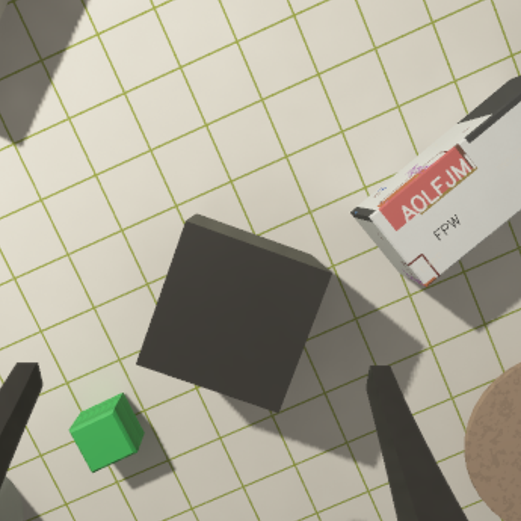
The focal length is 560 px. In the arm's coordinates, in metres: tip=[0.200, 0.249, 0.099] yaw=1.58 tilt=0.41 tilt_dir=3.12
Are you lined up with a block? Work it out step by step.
Block: at (234, 313)
Where the gripper would land: (214, 314)
Error right in the image ≈ 0.008 m
Error up in the image ≈ 0.001 m
Image right, in the arm's axes = (cos(yaw), sin(yaw)) = (cos(1.58), sin(1.58)) = (-0.009, 1.000)
Image up, in the arm's axes = (-sin(yaw), cos(yaw)) = (-1.000, -0.009)
Move = error right × image right + error up × image up = 0.008 × (-0.009, 1.000) + 0.001 × (-1.000, -0.009) = (-0.001, 0.008) m
Goal = tip + move = (0.200, 0.249) + (-0.001, 0.008) = (0.199, 0.257) m
Distance to move = √((-0.001)² + 0.008²) = 0.008 m
Lined up (within 0.02 m)? 0.008 < 0.02, so yes
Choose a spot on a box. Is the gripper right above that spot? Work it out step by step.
Box: at (480, 172)
Where the gripper would land: (214, 314)
Error right in the image ≈ 0.110 m
Error up in the image ≈ 0.056 m
Image right, in the arm's axes = (cos(yaw), sin(yaw)) = (cos(1.58), sin(1.58)) = (-0.009, 1.000)
Image up, in the arm's axes = (-sin(yaw), cos(yaw)) = (-1.000, -0.009)
Move = error right × image right + error up × image up = 0.110 × (-0.009, 1.000) + 0.056 × (-1.000, -0.009) = (-0.057, 0.109) m
Goal = tip + move = (0.200, 0.249) + (-0.057, 0.109) = (0.143, 0.358) m
Distance to move = √((-0.057)² + 0.109²) = 0.123 m
Lined up (within 0.02 m)? 0.123 ≥ 0.02, so no
